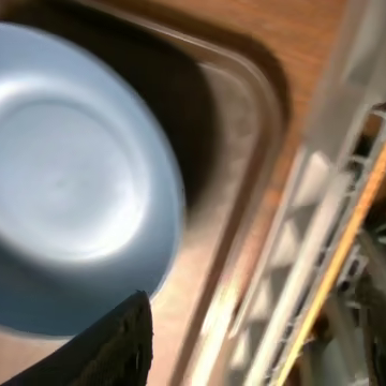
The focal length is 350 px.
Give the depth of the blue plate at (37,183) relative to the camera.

Approximately 28.0 centimetres

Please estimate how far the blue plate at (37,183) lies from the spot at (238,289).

Approximately 17.3 centimetres

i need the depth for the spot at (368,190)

Approximately 20.6 centimetres

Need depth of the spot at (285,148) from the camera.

Approximately 23.5 centimetres

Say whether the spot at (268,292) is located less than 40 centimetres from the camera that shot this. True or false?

True

